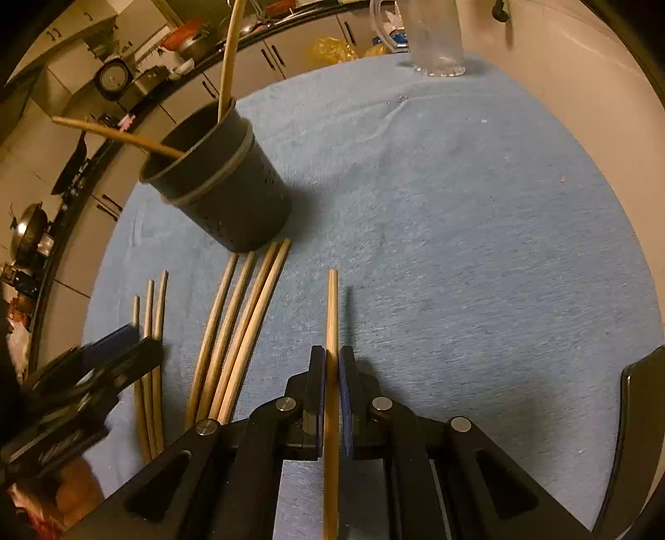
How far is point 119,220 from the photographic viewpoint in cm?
35.6

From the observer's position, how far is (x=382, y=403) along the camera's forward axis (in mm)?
79

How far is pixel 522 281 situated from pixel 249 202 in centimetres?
18.0

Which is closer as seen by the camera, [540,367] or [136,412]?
[540,367]

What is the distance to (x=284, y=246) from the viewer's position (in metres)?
0.18

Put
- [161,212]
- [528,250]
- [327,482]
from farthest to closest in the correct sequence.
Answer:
[161,212] → [528,250] → [327,482]

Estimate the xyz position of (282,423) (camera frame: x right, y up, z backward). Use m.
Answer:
(-0.014, -0.043, -0.072)

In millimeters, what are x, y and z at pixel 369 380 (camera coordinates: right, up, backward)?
(17, -38, -98)

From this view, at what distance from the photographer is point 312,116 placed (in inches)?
10.02

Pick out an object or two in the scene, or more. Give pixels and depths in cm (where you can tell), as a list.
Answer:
- clear glass pitcher (436, 37)
- blue towel (456, 249): 14.5 cm
- single wooden chopstick (332, 316): 13.5 cm
- dark utensil holder (225, 186): 13.3 cm

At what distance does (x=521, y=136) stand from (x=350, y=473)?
30.4 centimetres

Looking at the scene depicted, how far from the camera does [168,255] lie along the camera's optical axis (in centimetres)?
23.9

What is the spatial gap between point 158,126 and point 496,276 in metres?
1.62

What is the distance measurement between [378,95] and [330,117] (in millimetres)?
71

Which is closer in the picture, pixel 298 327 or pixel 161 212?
pixel 298 327

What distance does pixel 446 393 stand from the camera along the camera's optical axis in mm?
117

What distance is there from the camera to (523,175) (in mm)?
146

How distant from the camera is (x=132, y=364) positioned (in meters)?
0.11
